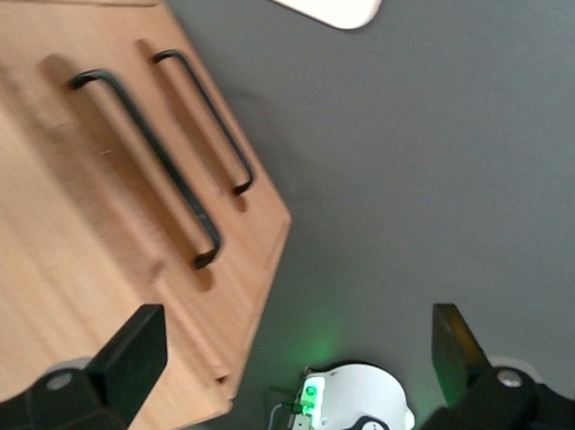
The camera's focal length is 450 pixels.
In the wrist camera image, pointing straight at the handle located at (101, 74) requires the gripper to move up.
The axial distance from the jaws to the handle located at (101, 74) is 17.3 centimeters.
I need to move sideways to line up with the handle located at (101, 74), and the move is 14.6 centimeters left.
